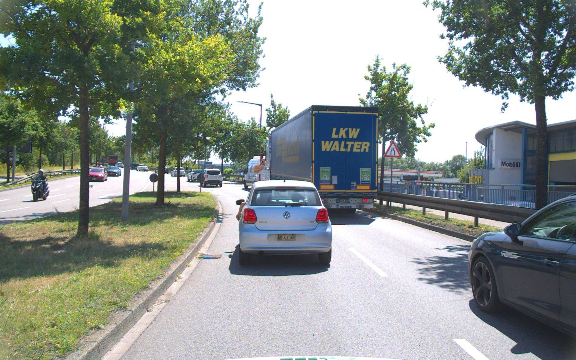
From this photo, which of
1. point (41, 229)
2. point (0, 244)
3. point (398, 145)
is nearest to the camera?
point (0, 244)

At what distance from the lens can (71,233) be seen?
12.0 metres

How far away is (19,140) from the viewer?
38956 millimetres

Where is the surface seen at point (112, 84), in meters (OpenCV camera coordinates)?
(-3.52, -1.73, 9.45)

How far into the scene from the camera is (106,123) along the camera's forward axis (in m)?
12.0

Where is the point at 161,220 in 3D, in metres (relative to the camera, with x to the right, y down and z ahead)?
(-4.02, 1.27, 14.82)

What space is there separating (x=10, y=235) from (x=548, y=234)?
11093 mm

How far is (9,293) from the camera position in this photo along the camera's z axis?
5770mm

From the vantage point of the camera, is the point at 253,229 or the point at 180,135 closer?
the point at 253,229

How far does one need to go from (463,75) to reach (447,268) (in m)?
6.54

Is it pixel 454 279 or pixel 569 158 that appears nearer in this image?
pixel 454 279

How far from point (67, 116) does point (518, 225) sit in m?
11.2

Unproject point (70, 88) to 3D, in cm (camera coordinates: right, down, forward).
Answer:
(-471, -180, 1026)

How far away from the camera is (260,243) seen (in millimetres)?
8020

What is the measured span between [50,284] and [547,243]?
573 cm

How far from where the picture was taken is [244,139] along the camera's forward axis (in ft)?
193

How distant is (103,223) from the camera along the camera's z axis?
14189 millimetres

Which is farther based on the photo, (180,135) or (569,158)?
(569,158)

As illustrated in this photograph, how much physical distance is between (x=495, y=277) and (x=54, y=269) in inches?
242

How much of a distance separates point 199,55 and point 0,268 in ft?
17.9

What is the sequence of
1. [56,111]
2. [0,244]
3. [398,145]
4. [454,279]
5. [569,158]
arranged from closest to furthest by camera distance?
1. [454,279]
2. [0,244]
3. [56,111]
4. [398,145]
5. [569,158]

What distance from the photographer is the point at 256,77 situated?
19.2m

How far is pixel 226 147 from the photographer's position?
67.5 m
